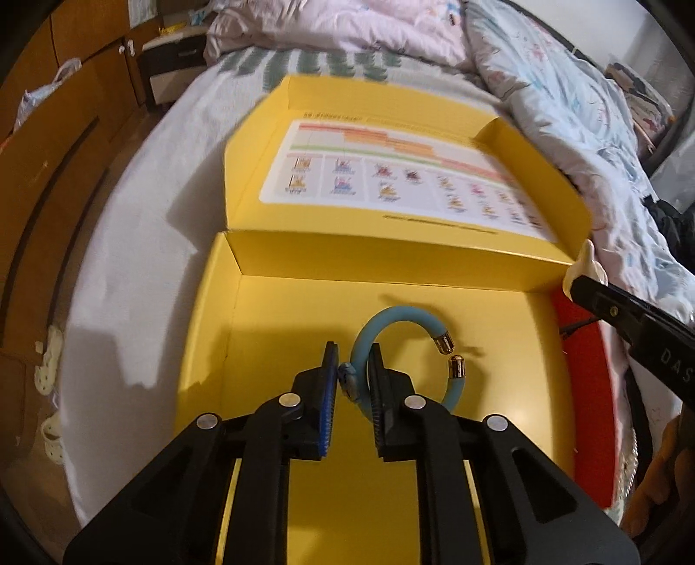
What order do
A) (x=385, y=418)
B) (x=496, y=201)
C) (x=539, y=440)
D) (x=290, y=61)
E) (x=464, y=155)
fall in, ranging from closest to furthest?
(x=385, y=418), (x=539, y=440), (x=496, y=201), (x=464, y=155), (x=290, y=61)

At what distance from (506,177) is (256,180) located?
0.28 meters

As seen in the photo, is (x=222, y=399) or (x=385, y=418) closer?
(x=385, y=418)

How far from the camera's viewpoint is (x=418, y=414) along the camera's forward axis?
69mm

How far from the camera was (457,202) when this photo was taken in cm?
21.3

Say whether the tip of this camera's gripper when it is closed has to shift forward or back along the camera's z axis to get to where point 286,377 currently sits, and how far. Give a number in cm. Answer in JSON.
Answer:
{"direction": "forward", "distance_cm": 4.3}

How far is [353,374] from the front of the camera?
10.5 centimetres

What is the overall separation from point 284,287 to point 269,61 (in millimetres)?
503

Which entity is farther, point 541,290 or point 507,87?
point 507,87

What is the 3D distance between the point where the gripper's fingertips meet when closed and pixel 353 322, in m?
0.07

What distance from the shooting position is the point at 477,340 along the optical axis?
0.20 metres

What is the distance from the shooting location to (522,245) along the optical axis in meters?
0.20

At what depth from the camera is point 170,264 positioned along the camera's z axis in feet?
0.60

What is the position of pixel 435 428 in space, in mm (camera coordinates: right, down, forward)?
(23, 39, 63)

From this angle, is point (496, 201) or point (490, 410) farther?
point (496, 201)

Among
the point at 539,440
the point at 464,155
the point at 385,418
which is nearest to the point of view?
the point at 385,418

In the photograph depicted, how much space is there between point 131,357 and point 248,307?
4.25 inches

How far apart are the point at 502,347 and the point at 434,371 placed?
2.80 inches

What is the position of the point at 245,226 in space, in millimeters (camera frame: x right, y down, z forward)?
(-69, -38, 165)

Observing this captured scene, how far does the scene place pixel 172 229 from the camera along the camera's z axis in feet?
0.65

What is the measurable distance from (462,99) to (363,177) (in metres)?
0.41

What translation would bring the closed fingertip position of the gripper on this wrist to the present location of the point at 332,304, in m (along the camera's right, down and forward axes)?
(-0.012, -0.018, 0.073)

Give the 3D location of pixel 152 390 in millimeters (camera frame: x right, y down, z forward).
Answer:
(-141, 77, 143)

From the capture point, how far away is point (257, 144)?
19.5cm

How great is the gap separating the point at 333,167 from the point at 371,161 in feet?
0.13

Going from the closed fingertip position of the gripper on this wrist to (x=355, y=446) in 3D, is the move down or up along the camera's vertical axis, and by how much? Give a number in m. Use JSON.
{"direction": "down", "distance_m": 0.073}

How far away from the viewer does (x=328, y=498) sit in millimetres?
134
